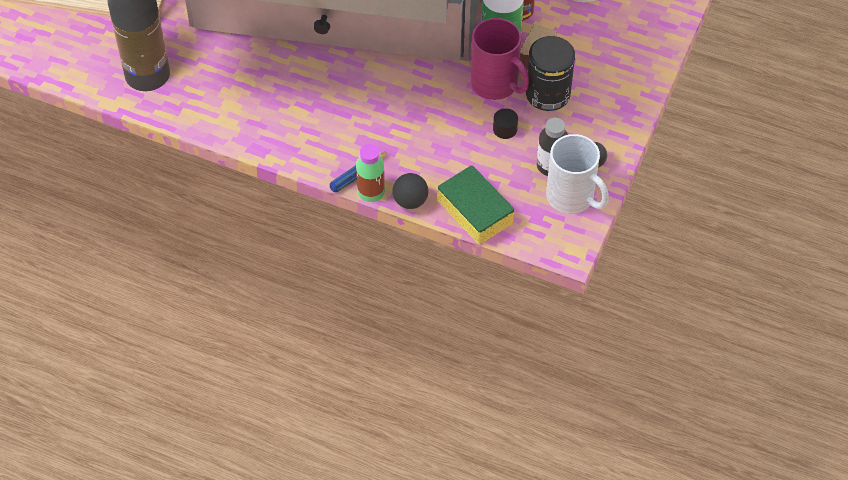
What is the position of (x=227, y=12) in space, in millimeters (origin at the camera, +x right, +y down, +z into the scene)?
(-328, -380, 2803)

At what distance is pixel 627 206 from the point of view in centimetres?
351.4

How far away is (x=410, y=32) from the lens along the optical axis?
9.091ft

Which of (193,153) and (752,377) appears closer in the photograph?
(193,153)

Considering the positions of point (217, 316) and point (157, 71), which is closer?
point (157, 71)

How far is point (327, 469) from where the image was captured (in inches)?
125.07

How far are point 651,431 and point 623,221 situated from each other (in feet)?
1.601

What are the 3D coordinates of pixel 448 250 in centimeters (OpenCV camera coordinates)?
(5.0, 2.2, 345.2)

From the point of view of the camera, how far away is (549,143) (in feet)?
8.630

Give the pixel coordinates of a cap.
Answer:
(505, 123)

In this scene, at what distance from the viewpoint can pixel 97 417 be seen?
3.237 m

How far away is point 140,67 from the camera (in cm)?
273.7

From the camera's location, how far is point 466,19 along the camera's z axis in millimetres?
2739

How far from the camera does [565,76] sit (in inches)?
106.25

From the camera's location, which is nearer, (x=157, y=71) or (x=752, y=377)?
(x=157, y=71)

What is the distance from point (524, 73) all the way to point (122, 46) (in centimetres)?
64.9

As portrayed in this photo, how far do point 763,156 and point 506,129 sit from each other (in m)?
1.054

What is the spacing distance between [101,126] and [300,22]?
3.197 ft
